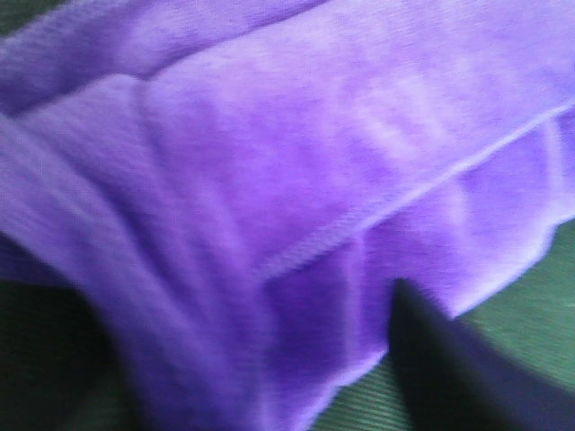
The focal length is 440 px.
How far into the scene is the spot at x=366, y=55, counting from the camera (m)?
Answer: Somewhere near 0.140 m.
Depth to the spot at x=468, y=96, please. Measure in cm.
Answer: The spot at x=468, y=96 sits about 14.8 cm away.
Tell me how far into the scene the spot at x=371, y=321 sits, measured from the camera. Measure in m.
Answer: Roughly 0.127 m.
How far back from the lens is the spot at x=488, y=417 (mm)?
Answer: 62 mm or so.
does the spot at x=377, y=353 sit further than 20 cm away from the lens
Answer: Nope
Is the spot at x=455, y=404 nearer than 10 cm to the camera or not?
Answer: Yep
